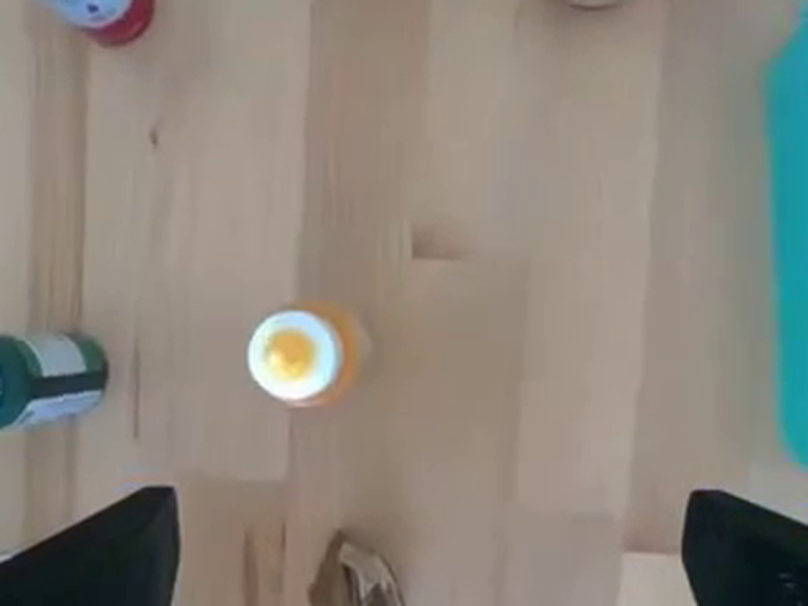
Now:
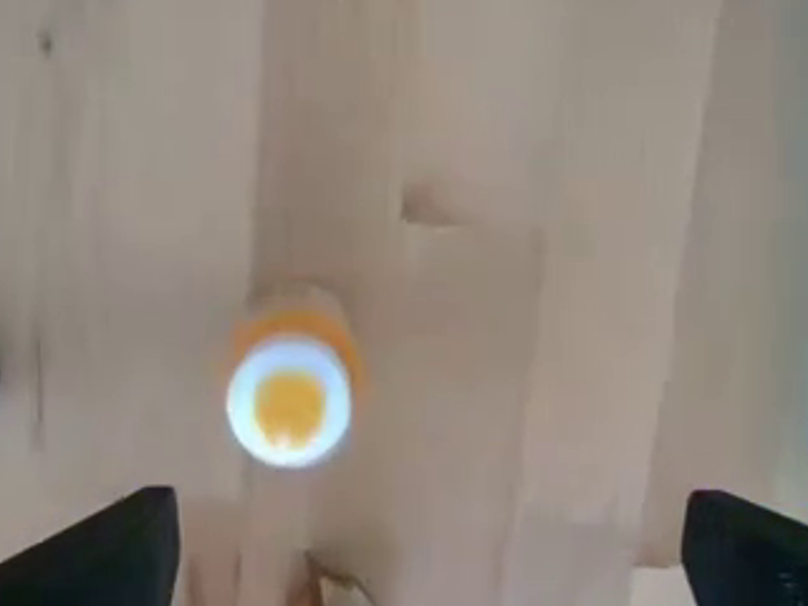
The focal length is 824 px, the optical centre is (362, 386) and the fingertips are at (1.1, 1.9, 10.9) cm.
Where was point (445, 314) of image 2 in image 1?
[449, 330]
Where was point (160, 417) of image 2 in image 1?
[225, 416]
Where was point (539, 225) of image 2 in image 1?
[522, 256]
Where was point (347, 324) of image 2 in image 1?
[369, 338]
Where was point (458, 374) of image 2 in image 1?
[462, 380]
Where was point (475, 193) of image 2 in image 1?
[470, 231]
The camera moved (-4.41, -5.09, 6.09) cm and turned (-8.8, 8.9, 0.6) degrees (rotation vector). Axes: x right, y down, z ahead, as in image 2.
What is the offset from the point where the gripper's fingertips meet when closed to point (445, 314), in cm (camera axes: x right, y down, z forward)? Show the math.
In image 1: (449, 330)
Lens distortion: small
With the camera's turn undone = (449, 330) rotated by (8.8, -8.9, -0.6) degrees = (320, 201)
Parallax in x = 320 - 445 = -125 px
Pixels from centre = 320 - 362 = -42 px
Depth = (focal length · move right - pixels from centre · move ahead) / parallax = (824 · (-4.41) - (-42) · 6.09) / (-125) = (-3633.84 - (-255.78)) / (-125) = -3378.06 / (-125) = 27.0 cm
Right of the camera = (x - centre x) · depth / focal length = (445 - 362) · 27.0 / 824 = 2.7 cm
Down from the camera = (y - centre y) · depth / focal length = (314 - 386) · 27.0 / 824 = -2.4 cm
Offset = (right, down, depth) - fingertips = (2.7, -2.4, 27.0) - (1.1, 1.9, 10.9) = (1.6, -4.3, 16.1) cm
Between the fingers? no
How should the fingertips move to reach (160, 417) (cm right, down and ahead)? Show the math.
In image 1: (225, 416)
Lens distortion: small
With the camera's turn undone = (225, 416) rotated by (8.8, -8.9, -0.6) degrees = (87, 290)
Parallax in y = 290 - 417 = -127 px
Pixels from centre = 290 - 386 = -96 px
Depth = (focal length · move down - pixels from centre · move ahead) / parallax = (824 · (-5.09) - (-96) · 6.09) / (-127) = (-4194.16 - (-584.64)) / (-127) = -3609.52 / (-127) = 28.4 cm
Right of the camera = (x - centre x) · depth / focal length = (160 - 362) · 28.4 / 824 = -7.0 cm
Down from the camera = (y - centre y) · depth / focal length = (417 - 386) · 28.4 / 824 = 1.1 cm
Offset = (right, down, depth) - fingertips = (-7.0, 1.1, 28.4) - (1.1, 1.9, 10.9) = (-8.1, -0.8, 17.5) cm
Between the fingers? no
